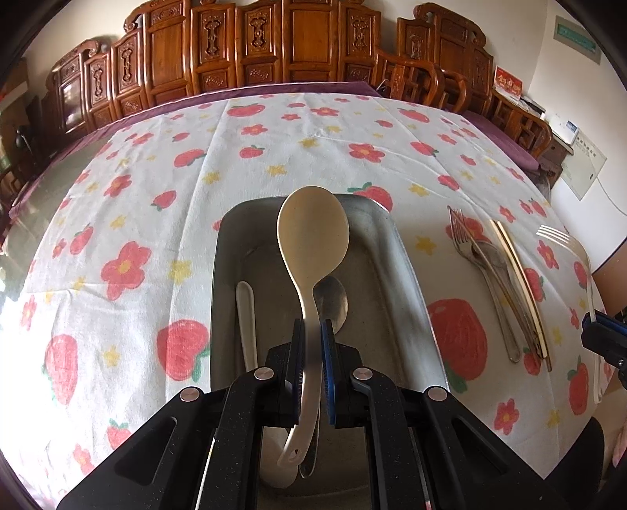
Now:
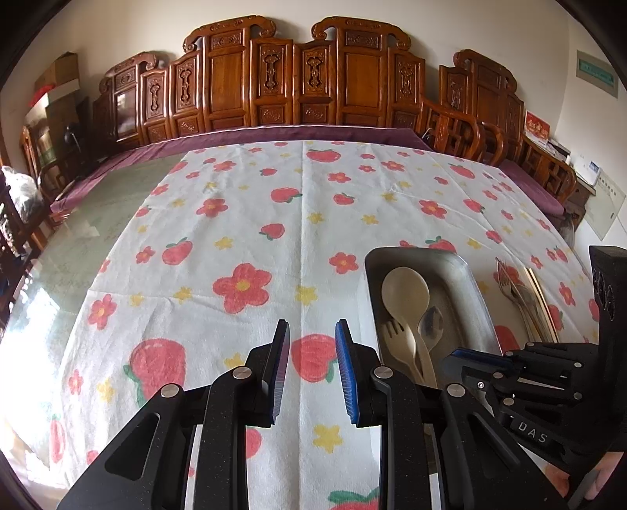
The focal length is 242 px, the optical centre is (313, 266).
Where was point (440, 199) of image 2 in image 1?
[378, 142]
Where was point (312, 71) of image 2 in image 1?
[256, 31]
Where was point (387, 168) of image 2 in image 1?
[317, 114]
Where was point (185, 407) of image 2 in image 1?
on the gripper
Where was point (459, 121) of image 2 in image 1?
[415, 69]
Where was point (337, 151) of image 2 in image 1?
[262, 104]
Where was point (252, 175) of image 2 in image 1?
[164, 144]
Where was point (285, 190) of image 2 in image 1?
[190, 153]
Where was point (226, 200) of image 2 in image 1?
[132, 175]
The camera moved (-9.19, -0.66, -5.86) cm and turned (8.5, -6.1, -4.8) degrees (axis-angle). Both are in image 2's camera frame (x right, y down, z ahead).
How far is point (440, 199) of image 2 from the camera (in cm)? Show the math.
Match in image 1: (378, 142)
Lens distortion: too large to triangulate
Estimated depth ≈ 40.9 cm
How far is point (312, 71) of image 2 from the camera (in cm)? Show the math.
Match in image 1: (256, 31)
Lens distortion: too large to triangulate
Estimated depth ≈ 91.5 cm
